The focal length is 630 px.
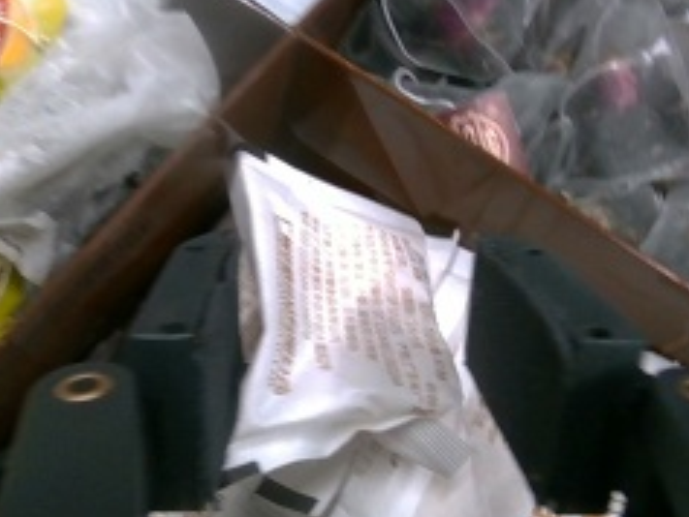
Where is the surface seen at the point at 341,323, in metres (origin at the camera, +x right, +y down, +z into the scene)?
(-0.001, 0.010, 0.096)

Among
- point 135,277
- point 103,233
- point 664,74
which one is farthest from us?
point 664,74

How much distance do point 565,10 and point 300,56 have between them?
74 millimetres

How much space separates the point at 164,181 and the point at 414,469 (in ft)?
0.21

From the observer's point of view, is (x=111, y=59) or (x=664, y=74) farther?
(x=664, y=74)

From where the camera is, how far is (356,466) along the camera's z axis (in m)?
0.11

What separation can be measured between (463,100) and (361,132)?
0.03m

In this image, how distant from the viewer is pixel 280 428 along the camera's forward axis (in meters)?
0.09

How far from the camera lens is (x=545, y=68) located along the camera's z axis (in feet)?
0.49

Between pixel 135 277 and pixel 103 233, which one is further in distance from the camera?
pixel 135 277

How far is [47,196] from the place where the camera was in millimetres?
100

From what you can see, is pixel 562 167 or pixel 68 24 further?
pixel 562 167

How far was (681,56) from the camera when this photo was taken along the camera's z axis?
14.0 centimetres

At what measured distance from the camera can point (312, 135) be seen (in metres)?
0.14

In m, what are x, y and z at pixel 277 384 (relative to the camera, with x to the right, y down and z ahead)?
(-0.010, 0.018, 0.089)

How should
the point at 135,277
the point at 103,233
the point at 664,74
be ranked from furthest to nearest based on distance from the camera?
the point at 664,74, the point at 135,277, the point at 103,233

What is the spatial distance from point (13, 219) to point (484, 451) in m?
0.09

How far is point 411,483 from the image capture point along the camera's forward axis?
0.347 ft

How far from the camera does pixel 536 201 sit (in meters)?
0.12

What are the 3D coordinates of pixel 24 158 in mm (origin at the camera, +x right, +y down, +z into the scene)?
(-49, -15, 93)

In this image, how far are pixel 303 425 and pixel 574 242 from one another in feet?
0.22

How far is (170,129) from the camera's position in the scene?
0.362 ft
